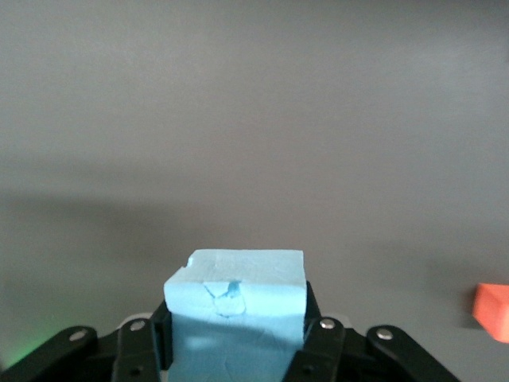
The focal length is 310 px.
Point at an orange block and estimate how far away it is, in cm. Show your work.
Position in the image: (491, 296)
Edges: (491, 284), (491, 334)
Apparent span = 334 - 284 = 50 px
Actual span: about 7.5 cm
Distance = focal length * actual span / apparent span = 310 * 7.5 / 50 = 46.5 cm
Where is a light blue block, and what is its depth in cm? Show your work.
Position in the image: (235, 302)
Edges: (172, 315), (304, 315)
Apparent span = 304 - 172 = 132 px
Actual span: about 5.3 cm
Distance = focal length * actual span / apparent span = 310 * 5.3 / 132 = 12.4 cm
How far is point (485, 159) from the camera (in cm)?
45.9
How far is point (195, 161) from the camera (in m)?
0.51
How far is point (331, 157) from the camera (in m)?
0.48
